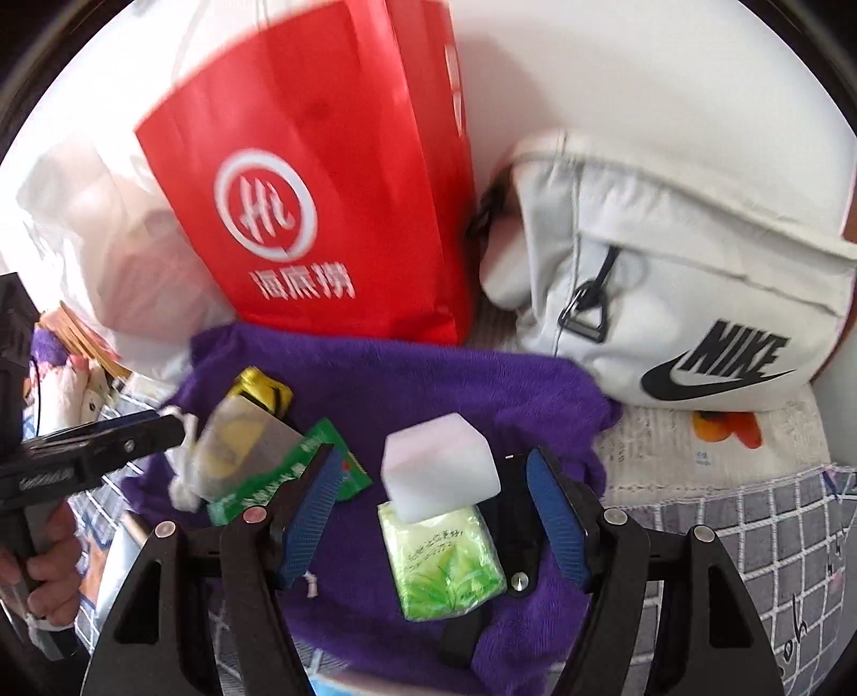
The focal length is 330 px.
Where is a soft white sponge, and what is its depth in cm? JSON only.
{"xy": [438, 467], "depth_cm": 14.2}
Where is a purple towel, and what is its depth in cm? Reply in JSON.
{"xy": [373, 387], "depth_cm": 25.8}
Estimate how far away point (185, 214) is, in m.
0.192
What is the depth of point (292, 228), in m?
0.190
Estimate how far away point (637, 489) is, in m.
0.183
